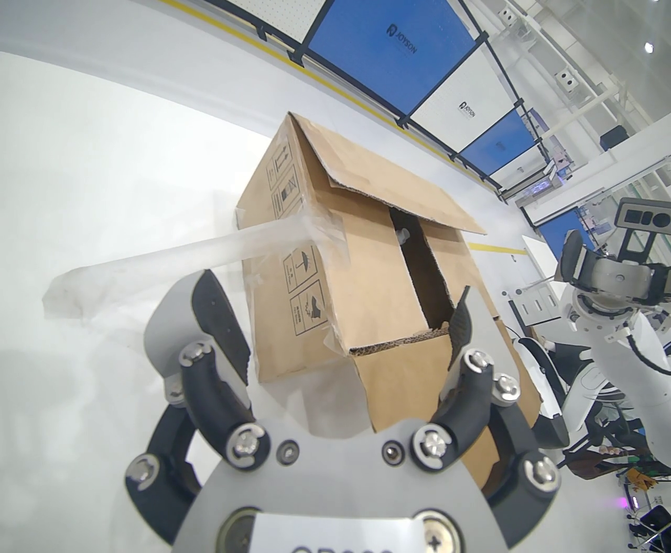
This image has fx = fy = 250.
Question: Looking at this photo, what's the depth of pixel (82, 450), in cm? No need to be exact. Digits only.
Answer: 17

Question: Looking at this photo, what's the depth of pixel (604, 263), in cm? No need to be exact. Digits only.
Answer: 27

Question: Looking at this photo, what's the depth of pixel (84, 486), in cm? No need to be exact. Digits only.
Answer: 17

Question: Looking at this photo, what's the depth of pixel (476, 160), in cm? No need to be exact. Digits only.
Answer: 399

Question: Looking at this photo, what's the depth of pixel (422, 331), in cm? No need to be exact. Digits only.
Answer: 23

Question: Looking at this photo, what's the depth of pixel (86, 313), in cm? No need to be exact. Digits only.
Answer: 21

